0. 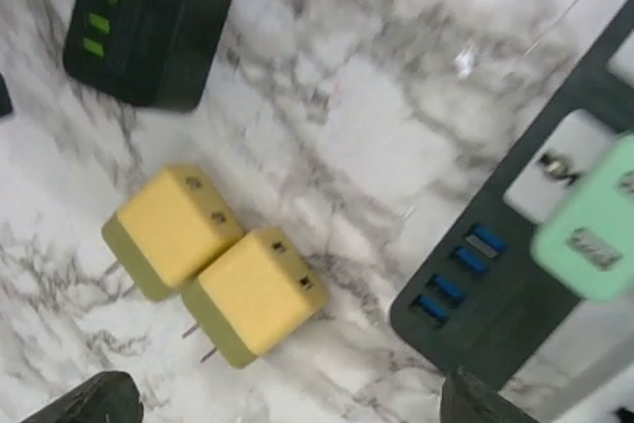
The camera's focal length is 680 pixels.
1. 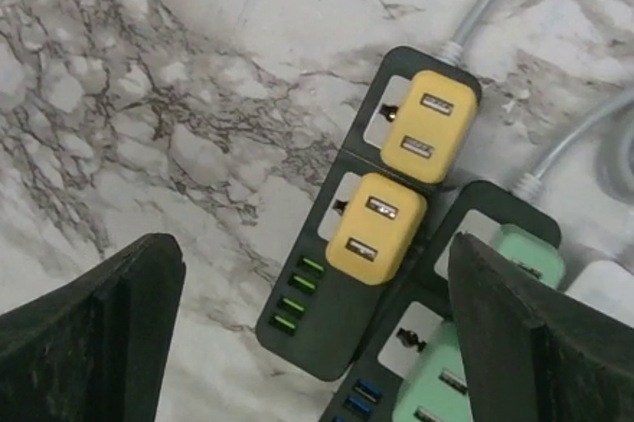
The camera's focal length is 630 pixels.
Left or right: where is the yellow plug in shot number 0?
Left.
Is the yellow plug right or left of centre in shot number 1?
Right.
